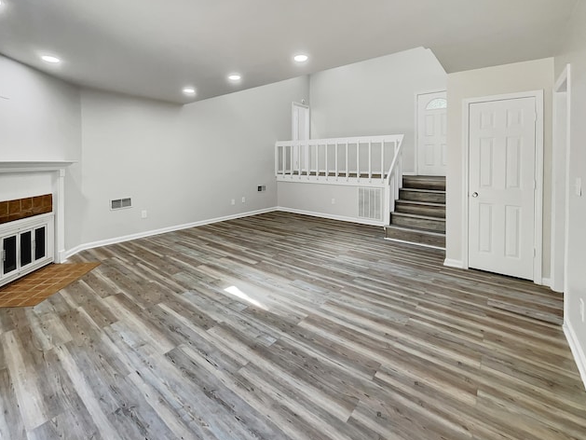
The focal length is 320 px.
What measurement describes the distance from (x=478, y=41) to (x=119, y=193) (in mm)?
5309

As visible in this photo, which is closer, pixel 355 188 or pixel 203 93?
pixel 203 93

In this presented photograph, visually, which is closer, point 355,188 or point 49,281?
point 49,281

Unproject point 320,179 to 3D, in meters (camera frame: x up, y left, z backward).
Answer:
(0.95, -0.65, -7.60)

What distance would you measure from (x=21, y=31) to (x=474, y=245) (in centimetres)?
502

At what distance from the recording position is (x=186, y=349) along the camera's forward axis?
7.59 ft

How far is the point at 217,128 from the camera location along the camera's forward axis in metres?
6.93

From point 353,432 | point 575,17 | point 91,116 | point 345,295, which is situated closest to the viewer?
point 353,432

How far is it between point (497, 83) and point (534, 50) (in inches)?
20.6

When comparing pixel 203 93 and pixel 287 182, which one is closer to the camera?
pixel 203 93

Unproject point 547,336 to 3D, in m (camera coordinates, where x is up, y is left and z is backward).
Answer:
(-0.88, -1.91, -2.43)

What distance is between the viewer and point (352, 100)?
8.49m

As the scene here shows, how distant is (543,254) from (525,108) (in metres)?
1.56

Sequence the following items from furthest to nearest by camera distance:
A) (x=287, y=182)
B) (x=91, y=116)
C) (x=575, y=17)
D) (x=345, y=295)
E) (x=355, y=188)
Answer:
(x=287, y=182) → (x=355, y=188) → (x=91, y=116) → (x=345, y=295) → (x=575, y=17)

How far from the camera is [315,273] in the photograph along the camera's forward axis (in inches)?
154

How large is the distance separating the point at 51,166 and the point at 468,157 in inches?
201

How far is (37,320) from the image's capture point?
2755 mm

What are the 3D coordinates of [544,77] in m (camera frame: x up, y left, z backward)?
(1.47, -2.60, -3.35)

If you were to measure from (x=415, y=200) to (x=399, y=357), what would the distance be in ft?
14.4

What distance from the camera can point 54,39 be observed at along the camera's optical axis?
2.93 m

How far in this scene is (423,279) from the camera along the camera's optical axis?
12.1 ft

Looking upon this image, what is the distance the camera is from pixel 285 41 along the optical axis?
3.00 metres

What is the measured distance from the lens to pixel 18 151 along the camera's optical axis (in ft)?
12.4
